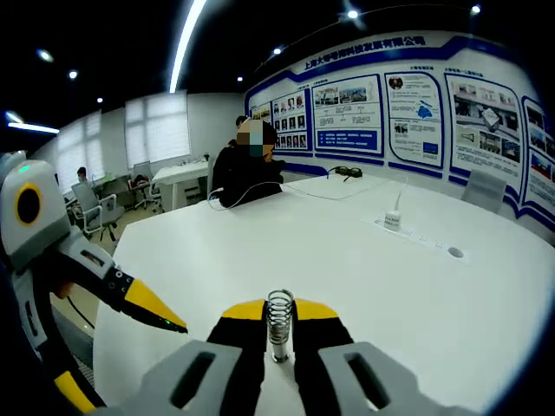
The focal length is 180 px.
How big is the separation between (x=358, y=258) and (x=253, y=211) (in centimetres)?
32.4

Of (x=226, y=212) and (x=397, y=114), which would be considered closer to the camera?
(x=226, y=212)

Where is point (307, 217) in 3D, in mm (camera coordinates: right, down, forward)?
(67, 7, 454)

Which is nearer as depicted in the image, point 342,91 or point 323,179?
point 323,179

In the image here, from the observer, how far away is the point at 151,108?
294.8 centimetres

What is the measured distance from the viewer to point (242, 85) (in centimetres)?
396.1

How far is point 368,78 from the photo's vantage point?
1.591 metres

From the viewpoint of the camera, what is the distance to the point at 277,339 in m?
0.112

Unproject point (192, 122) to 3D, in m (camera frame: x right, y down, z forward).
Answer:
(-2.130, -2.230, 3.653)

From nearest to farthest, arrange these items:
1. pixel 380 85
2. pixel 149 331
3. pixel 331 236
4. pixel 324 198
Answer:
pixel 149 331 < pixel 331 236 < pixel 324 198 < pixel 380 85

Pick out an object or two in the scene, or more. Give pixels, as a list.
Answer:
- spring [279,315]

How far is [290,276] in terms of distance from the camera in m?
0.254

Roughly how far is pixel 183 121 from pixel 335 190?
4.362 meters

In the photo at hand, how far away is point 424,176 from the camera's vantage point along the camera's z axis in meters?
1.504

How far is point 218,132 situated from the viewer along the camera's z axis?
4.069 m

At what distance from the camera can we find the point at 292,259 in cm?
29.4

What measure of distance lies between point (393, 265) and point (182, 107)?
4845 mm

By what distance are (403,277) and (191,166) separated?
2.511 metres
